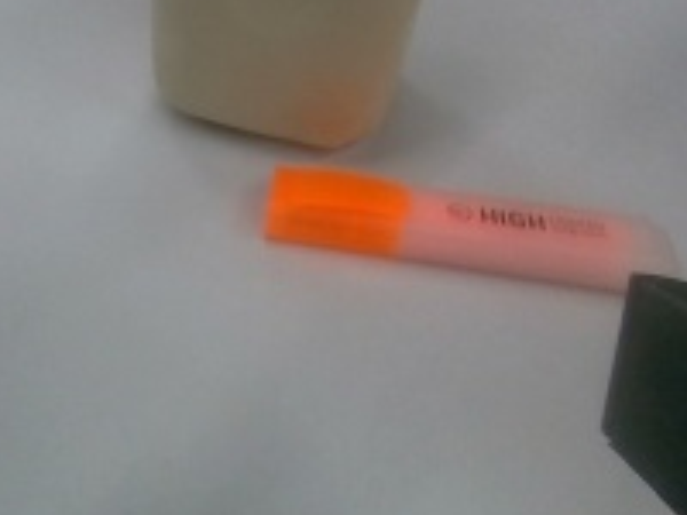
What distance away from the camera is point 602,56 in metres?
0.34

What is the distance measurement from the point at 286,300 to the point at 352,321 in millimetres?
19

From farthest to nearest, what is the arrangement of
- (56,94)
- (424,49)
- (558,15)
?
(558,15), (424,49), (56,94)

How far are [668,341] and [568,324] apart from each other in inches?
5.46

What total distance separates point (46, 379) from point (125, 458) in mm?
30

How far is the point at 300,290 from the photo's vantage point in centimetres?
21.5

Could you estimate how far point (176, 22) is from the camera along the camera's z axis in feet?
0.73

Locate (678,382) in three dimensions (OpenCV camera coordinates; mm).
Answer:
(36, 14, 90)

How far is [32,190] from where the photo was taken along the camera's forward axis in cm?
21.9

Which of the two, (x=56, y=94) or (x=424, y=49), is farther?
(x=424, y=49)

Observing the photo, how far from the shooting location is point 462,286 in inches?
9.01

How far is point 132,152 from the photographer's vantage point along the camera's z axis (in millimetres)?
239

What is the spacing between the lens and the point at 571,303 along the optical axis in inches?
9.17

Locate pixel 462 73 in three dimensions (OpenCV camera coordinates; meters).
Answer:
(0.045, -0.073, 0.310)

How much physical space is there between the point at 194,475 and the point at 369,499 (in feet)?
0.13

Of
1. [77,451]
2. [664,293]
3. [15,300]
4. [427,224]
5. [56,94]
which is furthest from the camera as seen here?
[56,94]

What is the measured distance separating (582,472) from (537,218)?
7.5 centimetres

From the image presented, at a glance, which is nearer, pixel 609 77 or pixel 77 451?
pixel 77 451

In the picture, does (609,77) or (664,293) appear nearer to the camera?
(664,293)

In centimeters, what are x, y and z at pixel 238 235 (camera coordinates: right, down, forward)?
(-3.2, -0.7, 22.5)

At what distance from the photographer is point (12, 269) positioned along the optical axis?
197 mm

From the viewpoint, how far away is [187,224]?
22.3cm

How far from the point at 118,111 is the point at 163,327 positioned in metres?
0.10
